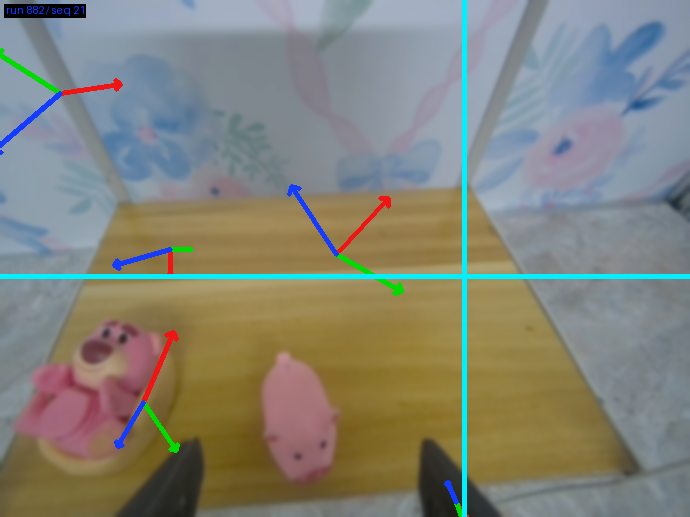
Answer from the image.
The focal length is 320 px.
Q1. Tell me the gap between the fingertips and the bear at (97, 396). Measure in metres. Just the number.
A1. 0.097

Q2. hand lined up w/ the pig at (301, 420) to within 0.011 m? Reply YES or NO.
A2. NO

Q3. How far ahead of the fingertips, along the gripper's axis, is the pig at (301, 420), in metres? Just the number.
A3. 0.032

